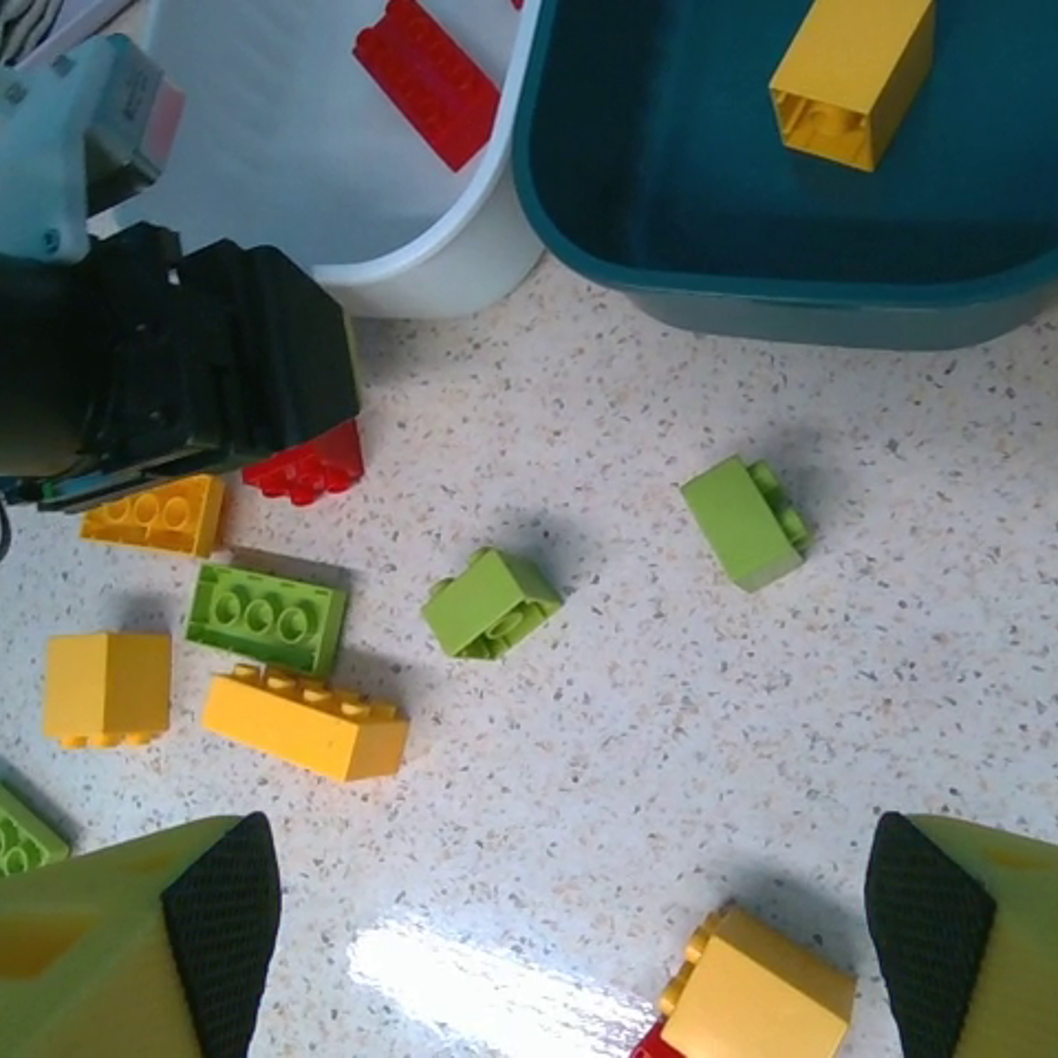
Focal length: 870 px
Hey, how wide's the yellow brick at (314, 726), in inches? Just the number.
1.1
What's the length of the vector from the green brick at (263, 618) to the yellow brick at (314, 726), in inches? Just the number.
2.5
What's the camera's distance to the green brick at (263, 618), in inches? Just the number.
12.7
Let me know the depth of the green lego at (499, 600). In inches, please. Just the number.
10.3
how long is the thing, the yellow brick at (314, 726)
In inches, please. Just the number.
2.7
